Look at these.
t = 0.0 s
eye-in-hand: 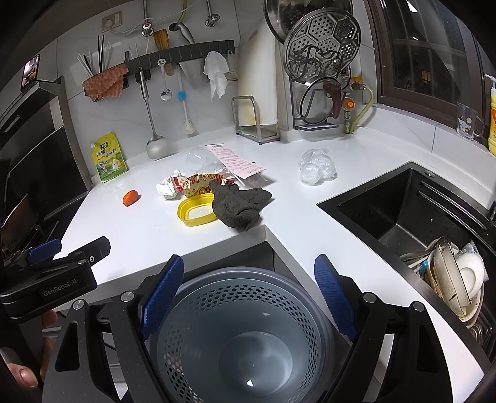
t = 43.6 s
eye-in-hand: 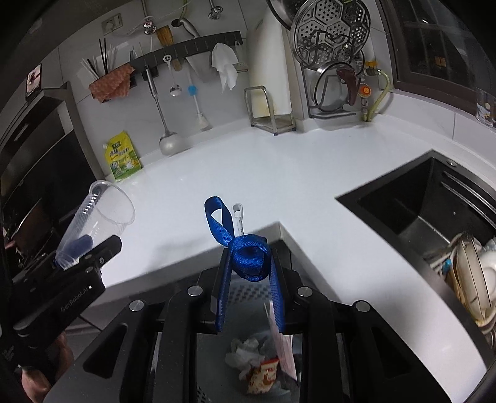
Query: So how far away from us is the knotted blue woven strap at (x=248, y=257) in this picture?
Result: 11.1 cm
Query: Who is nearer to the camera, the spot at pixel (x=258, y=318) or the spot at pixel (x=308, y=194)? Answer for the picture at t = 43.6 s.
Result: the spot at pixel (x=308, y=194)
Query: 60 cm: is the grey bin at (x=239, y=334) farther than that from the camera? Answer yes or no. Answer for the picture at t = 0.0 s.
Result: no
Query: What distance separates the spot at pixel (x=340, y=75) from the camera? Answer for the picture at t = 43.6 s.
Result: 38.3 cm
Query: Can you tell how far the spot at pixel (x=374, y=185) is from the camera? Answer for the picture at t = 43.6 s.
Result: 27.8 cm
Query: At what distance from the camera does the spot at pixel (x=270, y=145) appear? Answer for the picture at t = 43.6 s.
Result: 51.7 cm
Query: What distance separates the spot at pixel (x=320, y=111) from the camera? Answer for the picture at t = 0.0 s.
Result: 56.8 cm
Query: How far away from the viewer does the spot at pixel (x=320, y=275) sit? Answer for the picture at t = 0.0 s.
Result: 10.4 cm
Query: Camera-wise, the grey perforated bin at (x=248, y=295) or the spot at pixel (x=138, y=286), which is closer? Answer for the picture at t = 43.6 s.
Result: the spot at pixel (x=138, y=286)
